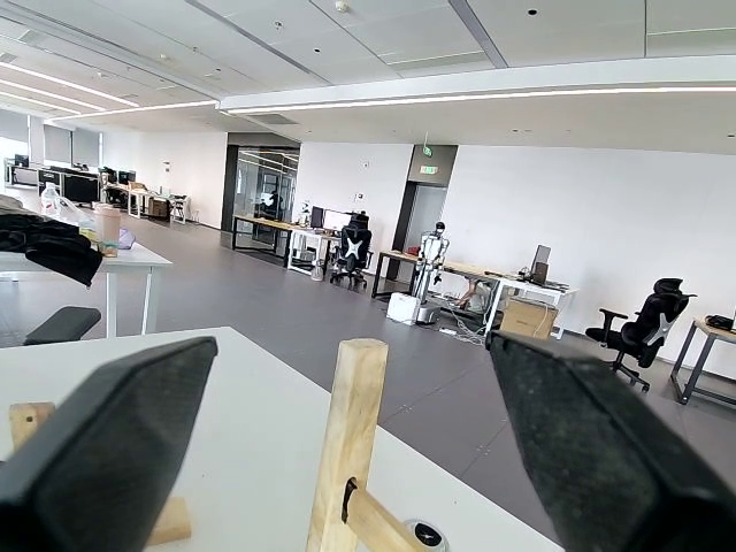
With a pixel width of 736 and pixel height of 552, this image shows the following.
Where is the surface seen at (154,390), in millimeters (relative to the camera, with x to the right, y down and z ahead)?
(-39, 16, 66)

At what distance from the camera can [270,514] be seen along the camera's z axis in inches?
13.90

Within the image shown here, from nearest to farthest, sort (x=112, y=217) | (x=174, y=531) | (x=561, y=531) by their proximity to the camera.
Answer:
(x=561, y=531) → (x=174, y=531) → (x=112, y=217)

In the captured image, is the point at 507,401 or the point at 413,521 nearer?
the point at 507,401

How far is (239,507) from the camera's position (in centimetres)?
35.5

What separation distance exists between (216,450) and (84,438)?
434 millimetres

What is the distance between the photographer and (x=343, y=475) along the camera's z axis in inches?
9.17

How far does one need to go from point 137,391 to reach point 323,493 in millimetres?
209

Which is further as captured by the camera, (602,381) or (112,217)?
(112,217)

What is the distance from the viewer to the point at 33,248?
3.342 feet

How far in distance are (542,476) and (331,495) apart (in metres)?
0.191

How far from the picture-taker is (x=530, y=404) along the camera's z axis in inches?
3.02

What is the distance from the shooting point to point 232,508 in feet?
1.155

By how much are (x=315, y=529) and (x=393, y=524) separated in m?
0.068

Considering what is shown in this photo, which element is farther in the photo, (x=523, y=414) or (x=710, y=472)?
(x=523, y=414)

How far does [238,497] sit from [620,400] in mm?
396

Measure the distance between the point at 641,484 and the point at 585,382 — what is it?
1.8 cm

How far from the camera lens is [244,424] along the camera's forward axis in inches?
18.87

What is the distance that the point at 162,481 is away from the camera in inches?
2.64

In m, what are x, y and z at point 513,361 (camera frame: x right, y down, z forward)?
(0.036, 0.013, 0.083)

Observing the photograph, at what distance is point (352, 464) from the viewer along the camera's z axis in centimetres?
23.6

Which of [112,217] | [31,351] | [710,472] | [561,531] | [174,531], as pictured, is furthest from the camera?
[112,217]

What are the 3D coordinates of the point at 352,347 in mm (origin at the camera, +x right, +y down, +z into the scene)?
(-6, 27, 231)
